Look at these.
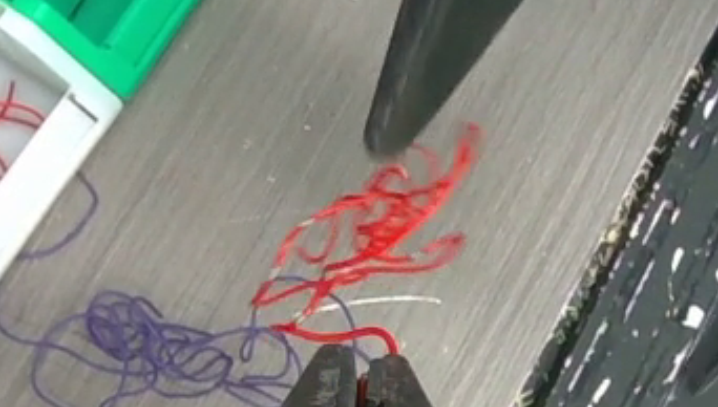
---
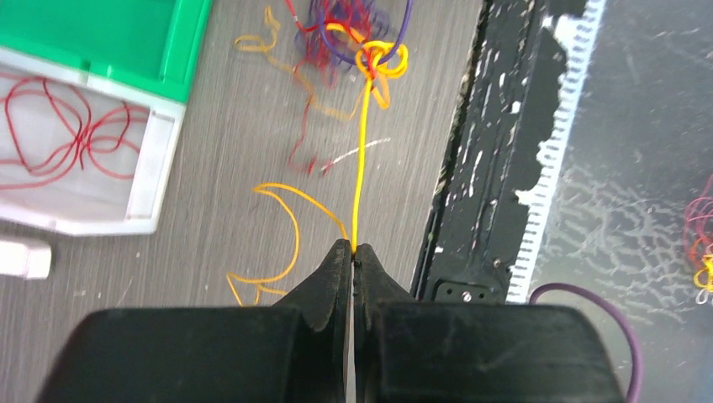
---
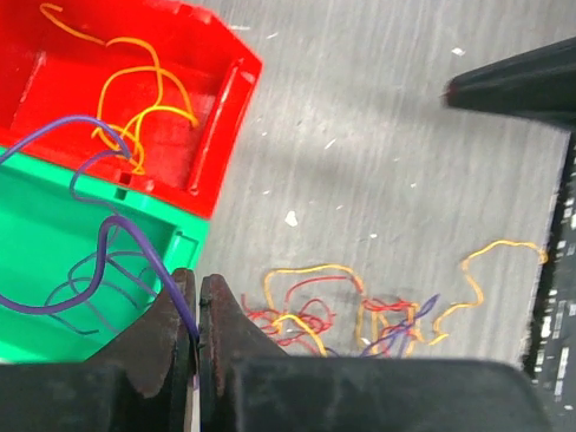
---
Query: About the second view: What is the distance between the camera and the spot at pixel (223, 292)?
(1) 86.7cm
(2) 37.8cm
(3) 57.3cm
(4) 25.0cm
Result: 2
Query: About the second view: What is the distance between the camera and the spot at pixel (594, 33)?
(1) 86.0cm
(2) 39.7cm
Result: 2
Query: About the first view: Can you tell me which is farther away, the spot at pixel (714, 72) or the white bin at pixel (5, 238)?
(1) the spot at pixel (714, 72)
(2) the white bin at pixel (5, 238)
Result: 1
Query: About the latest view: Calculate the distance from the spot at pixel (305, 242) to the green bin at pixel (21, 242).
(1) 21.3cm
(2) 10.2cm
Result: 1
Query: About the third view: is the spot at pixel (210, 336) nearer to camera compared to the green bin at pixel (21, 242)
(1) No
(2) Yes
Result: 2
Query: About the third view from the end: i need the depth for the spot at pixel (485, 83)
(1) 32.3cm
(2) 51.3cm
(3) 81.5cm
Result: 2
